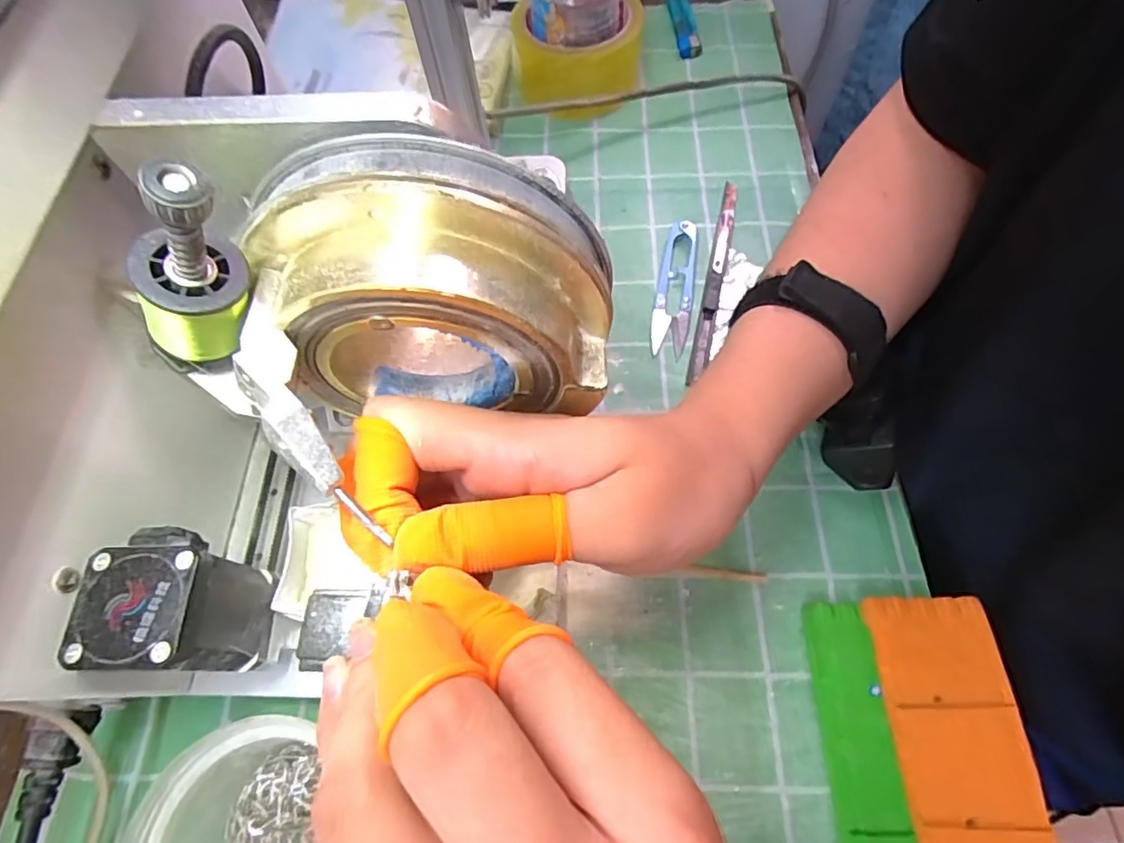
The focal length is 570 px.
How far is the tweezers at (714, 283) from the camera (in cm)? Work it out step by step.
Edge pixels: (734, 184), (695, 380)
True span parallel to the image plane: about 13.1 cm
Span in pixels = sqrt((734 - 695)^2 + (380 - 184)^2) = 200 px
Distance from the camera = focal length * true span / span in pixels = 570 * 13.1 / 200 = 37.3 cm
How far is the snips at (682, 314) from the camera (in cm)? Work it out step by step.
Edge pixels: (675, 222), (656, 356)
True span parallel to the image plane: about 8.8 cm
Span in pixels = sqrt((675 - 656)^2 + (356 - 222)^2) = 135 px
Distance from the camera = focal length * true span / span in pixels = 570 * 8.8 / 135 = 37.2 cm
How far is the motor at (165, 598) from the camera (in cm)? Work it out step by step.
Edge pixels: (68, 617), (274, 617)
True span parallel to the image plane: about 8.1 cm
Span in pixels = 274 - 68 = 206 px
Distance from the camera = focal length * true span / span in pixels = 570 * 8.1 / 206 = 22.4 cm
